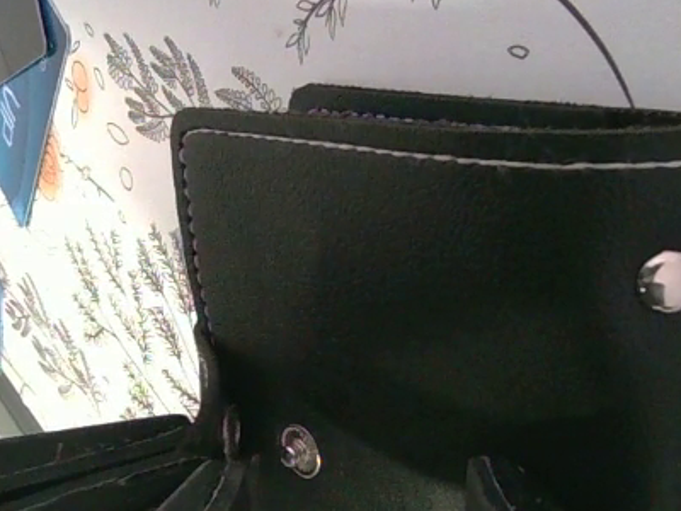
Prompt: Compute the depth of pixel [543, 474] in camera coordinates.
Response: About 8.7 centimetres from the camera.

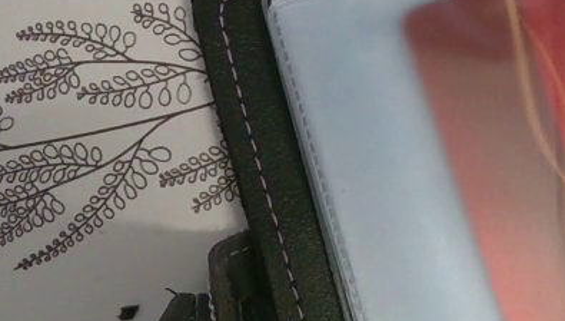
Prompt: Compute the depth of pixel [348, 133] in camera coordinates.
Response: About 9.9 centimetres from the camera.

